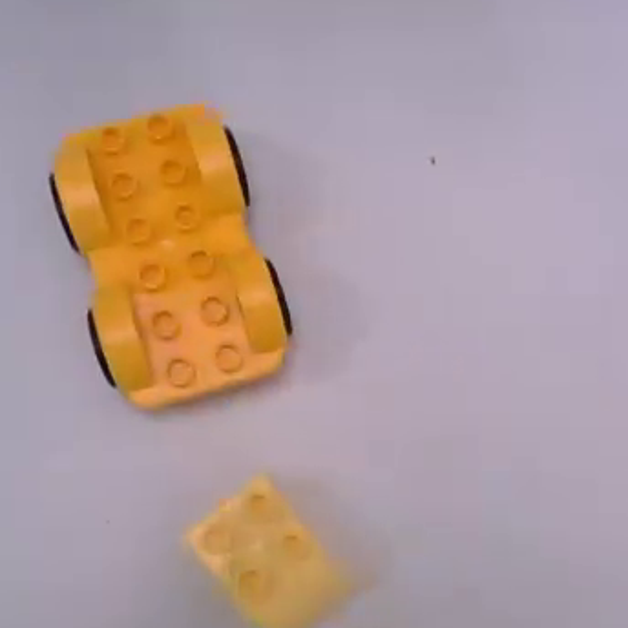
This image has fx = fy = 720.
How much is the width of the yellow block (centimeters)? 3.2
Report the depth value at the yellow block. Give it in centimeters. 21.7
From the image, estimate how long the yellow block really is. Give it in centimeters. 4.8
